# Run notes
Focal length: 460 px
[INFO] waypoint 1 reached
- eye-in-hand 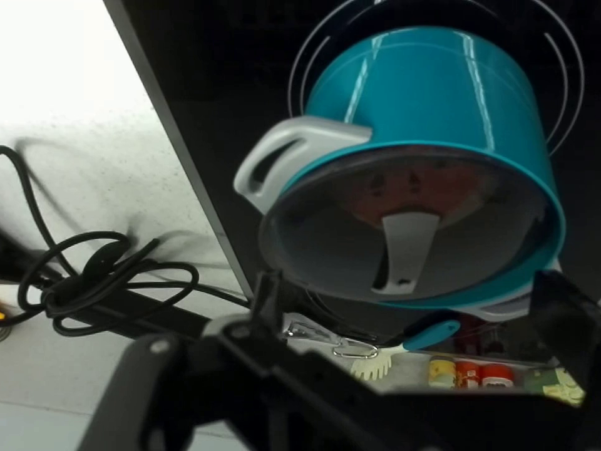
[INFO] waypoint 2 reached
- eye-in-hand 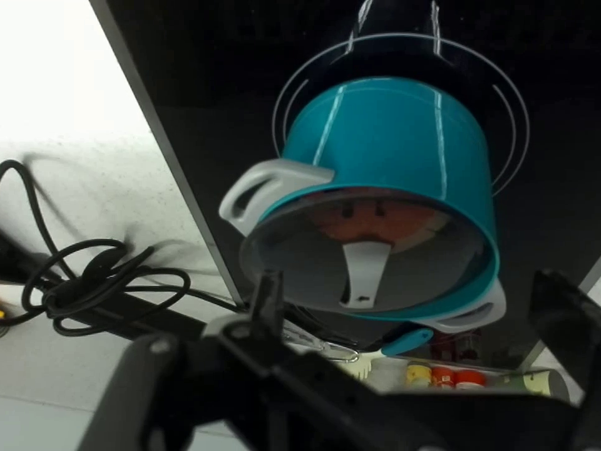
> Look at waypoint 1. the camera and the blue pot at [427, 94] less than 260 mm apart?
Yep.
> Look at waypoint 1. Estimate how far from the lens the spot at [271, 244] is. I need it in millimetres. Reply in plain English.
Looks like 188 mm.
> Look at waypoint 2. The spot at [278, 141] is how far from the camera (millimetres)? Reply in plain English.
276 mm from the camera.
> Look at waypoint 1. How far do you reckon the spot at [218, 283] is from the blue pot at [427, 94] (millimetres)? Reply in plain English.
I'd say 320 mm.
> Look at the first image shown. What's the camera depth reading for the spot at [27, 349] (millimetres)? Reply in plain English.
The camera is 621 mm from the spot at [27, 349].
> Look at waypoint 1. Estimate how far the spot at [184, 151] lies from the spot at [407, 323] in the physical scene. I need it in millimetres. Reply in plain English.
Close to 264 mm.
